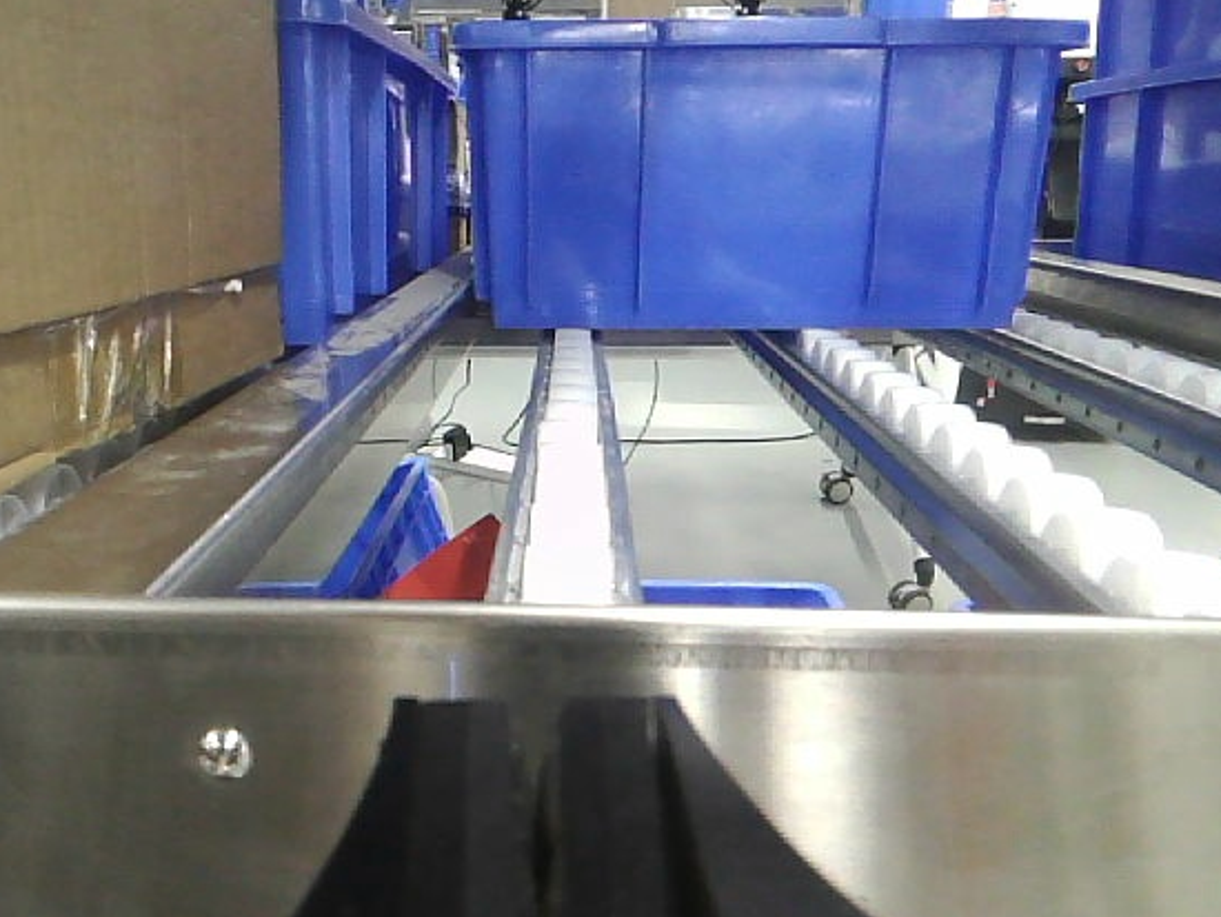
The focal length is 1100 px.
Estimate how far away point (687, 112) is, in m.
0.64
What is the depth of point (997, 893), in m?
0.20
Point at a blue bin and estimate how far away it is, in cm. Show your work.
Location: (809, 172)
Opposite edges: (476, 173), (1040, 173)
Size in the image = 1040 - 476 = 564 px
Real size ≈ 33.3 cm
Distance = focal length * real size / size in the image = 1100 * 33.3 / 564 = 64.9 cm
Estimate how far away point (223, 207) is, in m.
0.48
